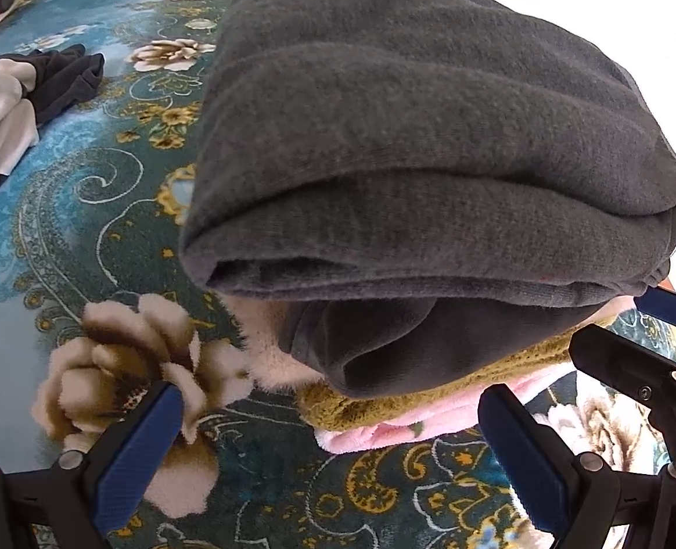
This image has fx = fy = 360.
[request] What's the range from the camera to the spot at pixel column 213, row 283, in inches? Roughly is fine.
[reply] 3 in
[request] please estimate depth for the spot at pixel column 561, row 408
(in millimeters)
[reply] 289 mm
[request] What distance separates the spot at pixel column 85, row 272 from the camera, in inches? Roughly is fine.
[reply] 10 in
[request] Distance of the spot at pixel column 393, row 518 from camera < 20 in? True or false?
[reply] true
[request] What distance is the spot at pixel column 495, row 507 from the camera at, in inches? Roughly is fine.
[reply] 9 in
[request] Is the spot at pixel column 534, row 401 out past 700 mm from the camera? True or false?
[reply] false
